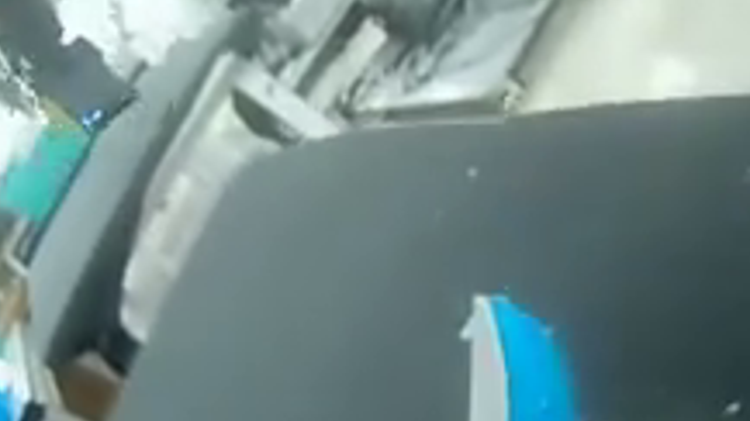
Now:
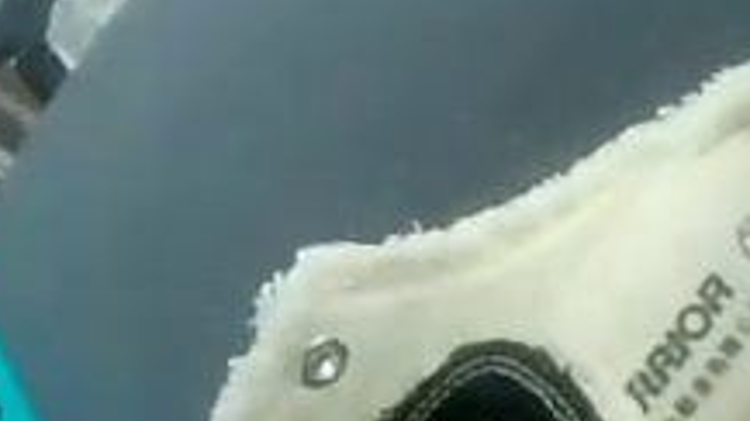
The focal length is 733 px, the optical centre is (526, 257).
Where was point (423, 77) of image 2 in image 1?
[359, 414]
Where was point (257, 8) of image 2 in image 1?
[245, 334]
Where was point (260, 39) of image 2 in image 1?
[249, 368]
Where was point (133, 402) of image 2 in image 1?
out of view
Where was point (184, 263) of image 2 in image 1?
out of view
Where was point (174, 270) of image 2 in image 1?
out of view
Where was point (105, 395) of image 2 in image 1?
out of view
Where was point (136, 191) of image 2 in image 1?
out of view
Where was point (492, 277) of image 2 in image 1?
out of view
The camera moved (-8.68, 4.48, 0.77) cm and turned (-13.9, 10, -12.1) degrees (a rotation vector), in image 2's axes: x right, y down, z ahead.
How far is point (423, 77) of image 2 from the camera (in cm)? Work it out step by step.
Same point in image 1: (359, 414)
Lens distortion: small
With the camera's turn undone = (359, 414) rotated by (13.9, -10, 12.1) degrees = (210, 185)
Shift in x = 210 - 423 = -213 px
Pixels from centre = 210 - 526 = -316 px
Depth = (focal length * move right - pixels from centre * move ahead) / shift = (733 * (-8.68) - (-316) * 0.77) / (-213) = (-6362.44 - (-243.32)) / (-213) = -6119.12 / (-213) = 28.7 cm
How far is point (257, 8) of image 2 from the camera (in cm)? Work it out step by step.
Same point in image 1: (245, 334)
Lens distortion: too large to triangulate
Estimated depth ≈ 37.1 cm
